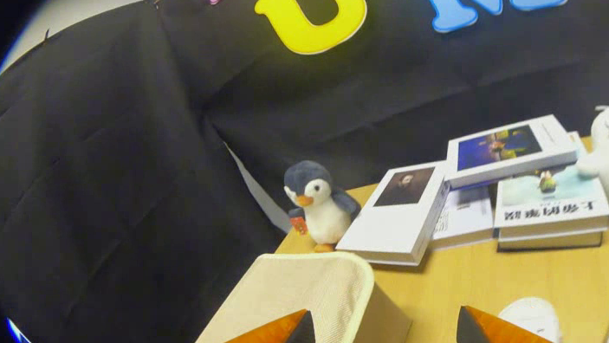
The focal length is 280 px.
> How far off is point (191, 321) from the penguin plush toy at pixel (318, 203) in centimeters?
Somewhere around 79.6 cm.
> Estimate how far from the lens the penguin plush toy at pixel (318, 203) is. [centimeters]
It's roughly 59.3 cm from the lens.
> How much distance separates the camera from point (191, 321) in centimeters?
Point (191, 321) sits about 88.8 cm away.
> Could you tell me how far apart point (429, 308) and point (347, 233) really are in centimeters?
About 23.9 cm apart.
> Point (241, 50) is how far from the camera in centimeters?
I'd say 91.2 cm.
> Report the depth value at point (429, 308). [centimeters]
Its depth is about 34.2 cm.
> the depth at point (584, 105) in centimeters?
Looks like 40.7 cm.
